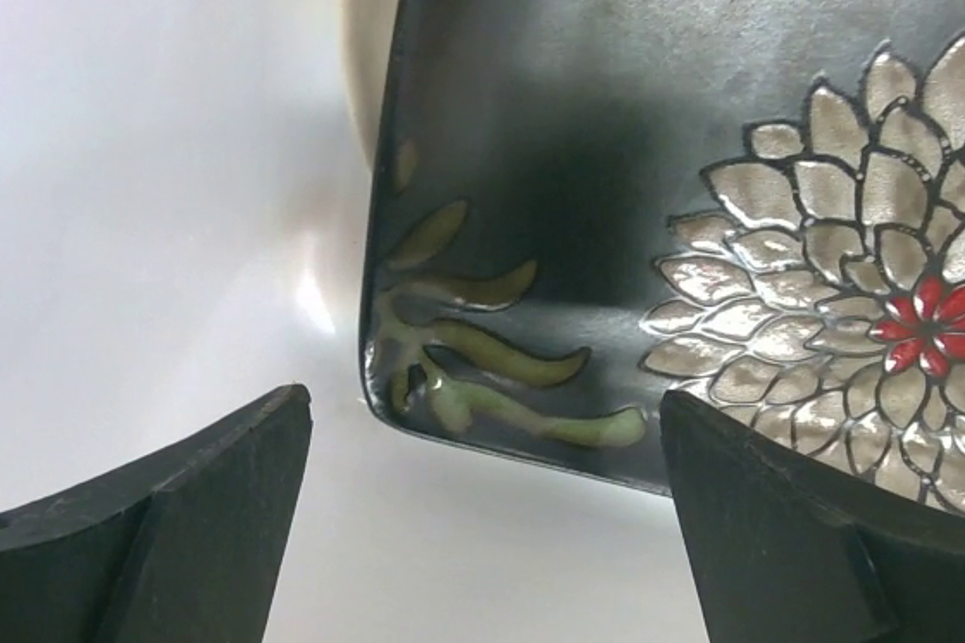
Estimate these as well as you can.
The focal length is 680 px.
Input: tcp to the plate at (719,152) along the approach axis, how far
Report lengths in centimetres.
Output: 5 cm.
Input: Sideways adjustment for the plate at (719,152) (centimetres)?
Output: Right by 5 cm.
